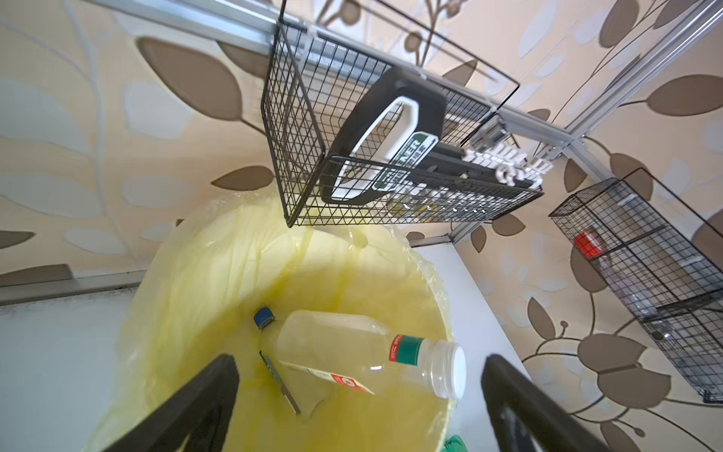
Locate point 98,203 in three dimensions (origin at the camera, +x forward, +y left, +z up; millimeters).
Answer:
(323, 337, 27)

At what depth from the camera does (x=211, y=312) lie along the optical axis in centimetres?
31.4

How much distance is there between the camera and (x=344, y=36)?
0.898 feet

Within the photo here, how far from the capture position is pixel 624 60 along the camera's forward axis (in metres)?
0.496

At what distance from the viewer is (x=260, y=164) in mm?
371

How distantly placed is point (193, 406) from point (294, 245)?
0.907 ft

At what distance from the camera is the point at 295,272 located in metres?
0.390

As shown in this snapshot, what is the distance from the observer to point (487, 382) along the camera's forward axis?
0.091m

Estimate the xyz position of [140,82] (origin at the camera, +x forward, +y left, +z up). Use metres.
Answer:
(0.242, 0.212, 0.130)

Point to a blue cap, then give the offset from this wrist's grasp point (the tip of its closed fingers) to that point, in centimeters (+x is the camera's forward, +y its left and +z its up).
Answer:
[263, 316], offset (34.3, 16.8, -9.6)

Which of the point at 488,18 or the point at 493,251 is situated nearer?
the point at 488,18

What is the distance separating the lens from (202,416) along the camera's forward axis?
75 millimetres

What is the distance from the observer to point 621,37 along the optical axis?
0.440 metres

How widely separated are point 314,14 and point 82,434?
21.12 inches

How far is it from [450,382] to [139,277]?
1.702 ft

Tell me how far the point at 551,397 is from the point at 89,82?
3.536 ft

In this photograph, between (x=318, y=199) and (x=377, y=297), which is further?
(x=377, y=297)

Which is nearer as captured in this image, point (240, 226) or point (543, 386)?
point (240, 226)

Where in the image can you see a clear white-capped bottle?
[352,352]
